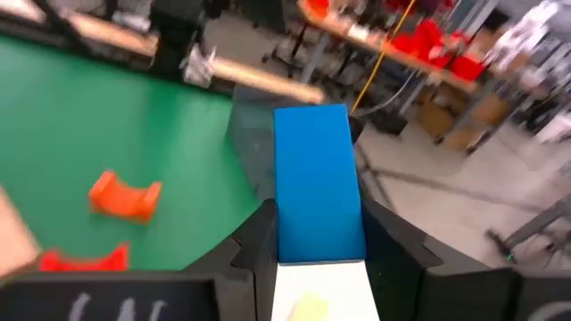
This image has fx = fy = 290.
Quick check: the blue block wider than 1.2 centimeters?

yep

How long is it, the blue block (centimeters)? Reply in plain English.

That's around 6.0 centimeters.

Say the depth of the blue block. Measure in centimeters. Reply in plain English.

Estimated at 10.4 centimeters.

